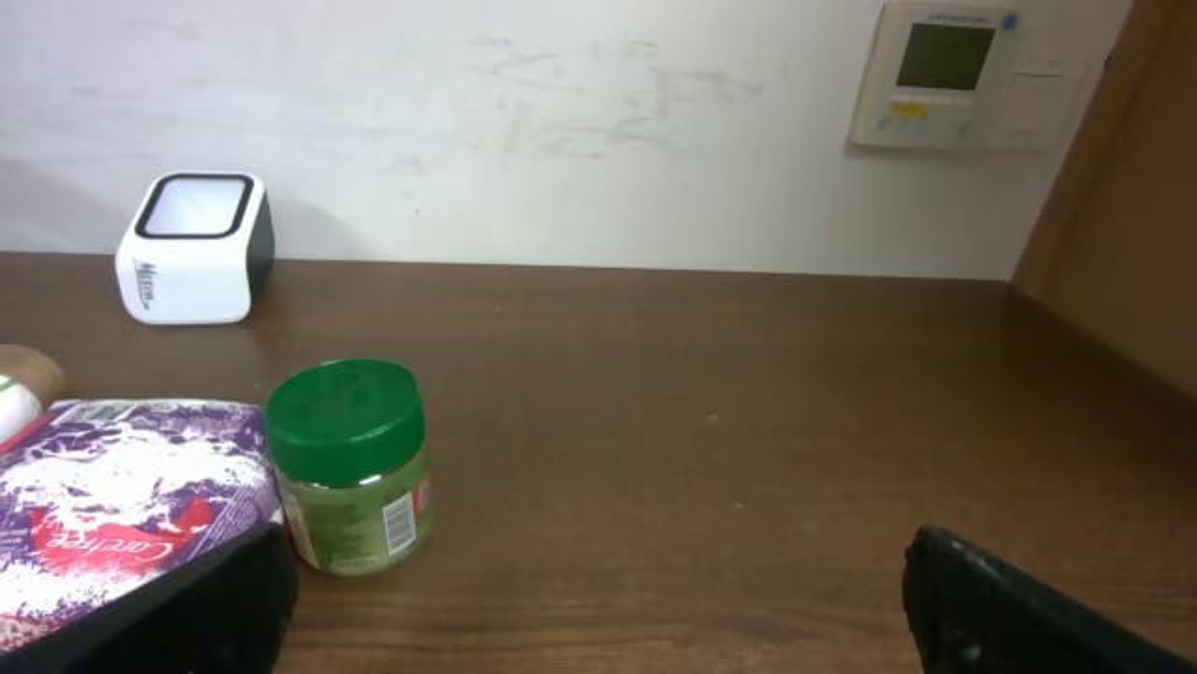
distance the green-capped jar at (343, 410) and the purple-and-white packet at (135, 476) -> about 8.6 cm
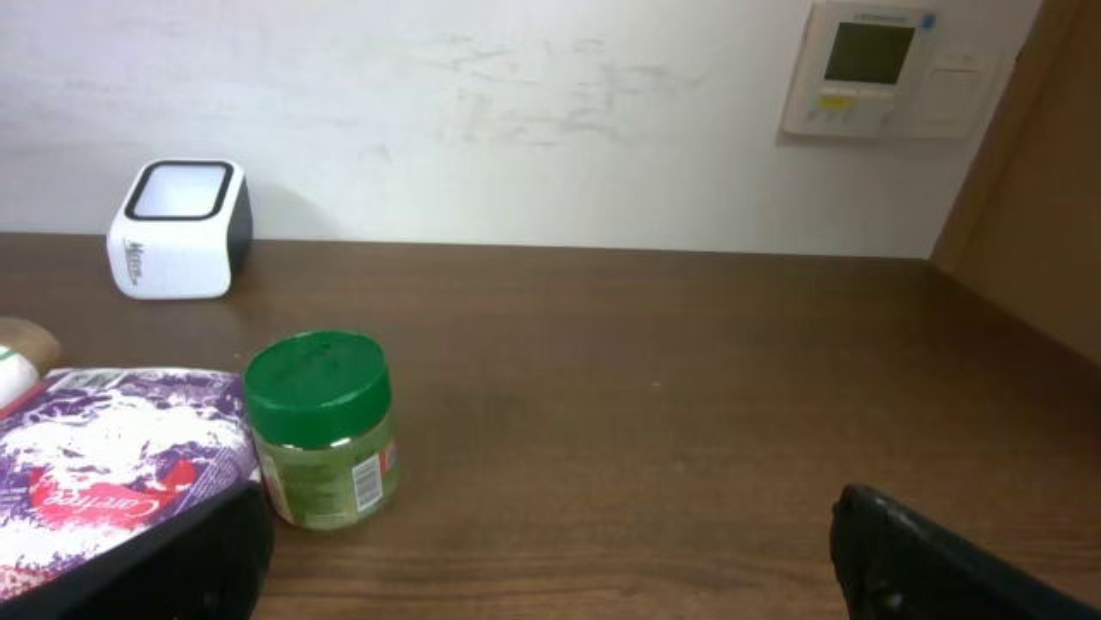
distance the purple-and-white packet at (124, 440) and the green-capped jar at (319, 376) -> about 8.7 cm
